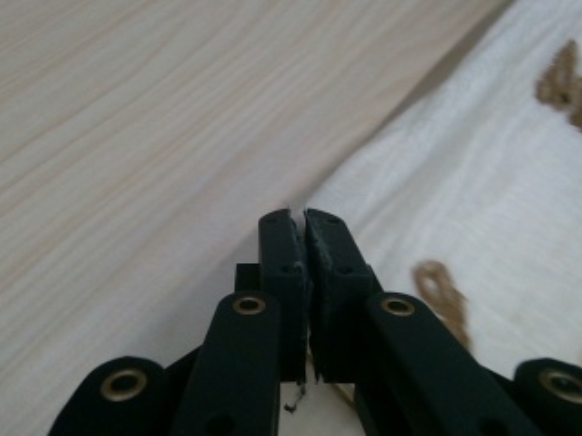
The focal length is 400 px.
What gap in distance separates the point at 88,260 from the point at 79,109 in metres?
0.083

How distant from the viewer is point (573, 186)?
0.626 ft

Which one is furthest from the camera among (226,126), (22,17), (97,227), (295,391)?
(22,17)

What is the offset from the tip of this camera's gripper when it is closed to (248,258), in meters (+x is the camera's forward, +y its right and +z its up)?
(0.047, -0.019, -0.009)

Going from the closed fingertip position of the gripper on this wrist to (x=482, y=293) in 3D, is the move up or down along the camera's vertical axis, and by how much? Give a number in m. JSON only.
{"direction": "down", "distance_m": 0.023}

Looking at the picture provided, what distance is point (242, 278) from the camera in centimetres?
9.4

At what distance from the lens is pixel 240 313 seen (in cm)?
7.2

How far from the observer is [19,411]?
0.423 feet

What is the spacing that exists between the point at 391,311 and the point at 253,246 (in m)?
0.096

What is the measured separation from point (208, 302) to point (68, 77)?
0.145 m

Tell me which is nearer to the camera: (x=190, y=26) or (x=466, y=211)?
(x=466, y=211)

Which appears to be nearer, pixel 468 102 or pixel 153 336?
pixel 153 336

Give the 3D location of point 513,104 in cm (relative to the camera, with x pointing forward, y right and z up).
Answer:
(21.3, 11.6, 5.9)

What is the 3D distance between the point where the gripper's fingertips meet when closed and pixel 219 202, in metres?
0.069

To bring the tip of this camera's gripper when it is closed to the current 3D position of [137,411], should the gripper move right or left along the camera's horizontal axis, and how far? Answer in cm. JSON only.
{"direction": "left", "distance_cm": 2.2}

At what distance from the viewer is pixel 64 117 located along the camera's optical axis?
0.615ft

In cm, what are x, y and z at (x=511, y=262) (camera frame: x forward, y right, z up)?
(17.0, 9.1, -1.9)

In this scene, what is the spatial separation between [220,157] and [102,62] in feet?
0.301

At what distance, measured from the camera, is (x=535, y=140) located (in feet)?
0.664

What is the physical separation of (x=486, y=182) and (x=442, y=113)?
0.142 ft

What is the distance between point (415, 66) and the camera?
0.221 meters

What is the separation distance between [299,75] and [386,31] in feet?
0.210

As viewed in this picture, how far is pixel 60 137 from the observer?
182 millimetres

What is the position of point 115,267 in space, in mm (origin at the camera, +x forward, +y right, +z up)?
(155, -71, -20)

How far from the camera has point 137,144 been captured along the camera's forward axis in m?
0.183

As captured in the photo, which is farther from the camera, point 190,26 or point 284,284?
point 190,26

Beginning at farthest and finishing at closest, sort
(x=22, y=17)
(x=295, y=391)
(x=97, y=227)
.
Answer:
1. (x=22, y=17)
2. (x=97, y=227)
3. (x=295, y=391)
